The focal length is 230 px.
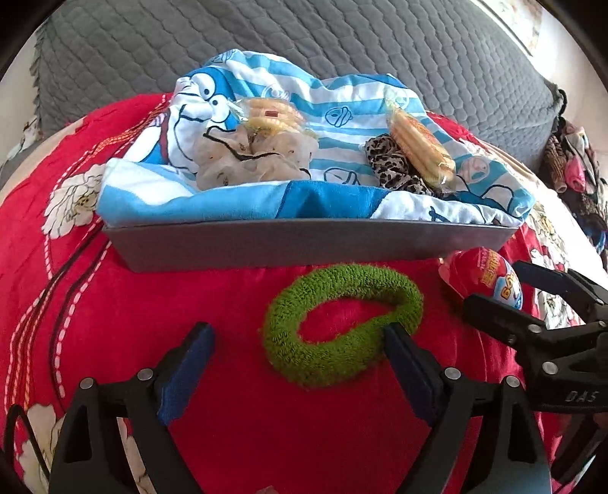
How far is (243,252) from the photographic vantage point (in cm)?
11.9

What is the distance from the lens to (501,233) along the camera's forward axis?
13.7 cm

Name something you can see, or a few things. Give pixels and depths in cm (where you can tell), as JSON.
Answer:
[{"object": "fuzzy green ring", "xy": [327, 365]}, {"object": "grey quilted cushion", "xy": [304, 46]}, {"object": "grey tray", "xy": [304, 245], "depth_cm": 12.2}]

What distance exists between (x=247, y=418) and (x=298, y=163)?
0.440 feet

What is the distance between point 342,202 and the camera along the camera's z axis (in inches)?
4.34

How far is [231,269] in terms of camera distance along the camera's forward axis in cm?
12.9

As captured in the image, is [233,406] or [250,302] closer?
[233,406]

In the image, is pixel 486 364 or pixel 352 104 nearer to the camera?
pixel 486 364

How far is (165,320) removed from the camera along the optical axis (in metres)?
0.11

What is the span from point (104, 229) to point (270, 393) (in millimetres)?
117

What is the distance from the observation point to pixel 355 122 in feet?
0.84

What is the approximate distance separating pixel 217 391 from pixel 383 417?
3.09 inches

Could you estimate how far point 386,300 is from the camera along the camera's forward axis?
127 millimetres

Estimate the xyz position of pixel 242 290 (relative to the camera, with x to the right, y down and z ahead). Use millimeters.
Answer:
(-32, 16, 124)

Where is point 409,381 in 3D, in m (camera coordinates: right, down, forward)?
(0.043, 0.048, 0.078)

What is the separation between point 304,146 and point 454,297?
135mm

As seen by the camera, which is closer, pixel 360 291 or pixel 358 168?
pixel 360 291

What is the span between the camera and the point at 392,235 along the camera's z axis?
4.83 inches
